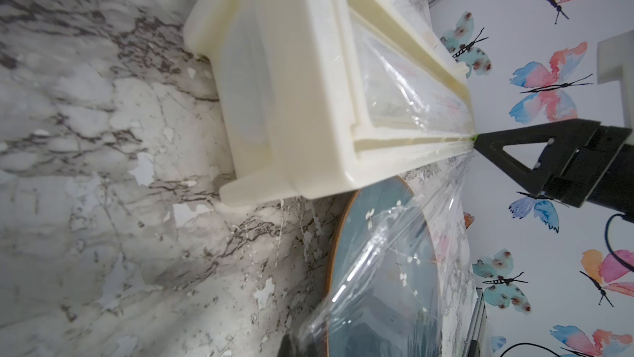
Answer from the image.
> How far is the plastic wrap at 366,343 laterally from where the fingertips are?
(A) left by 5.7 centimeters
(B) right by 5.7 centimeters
(B) right by 5.7 centimeters
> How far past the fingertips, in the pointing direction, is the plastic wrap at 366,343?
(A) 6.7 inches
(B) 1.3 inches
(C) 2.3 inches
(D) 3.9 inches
(C) 2.3 inches
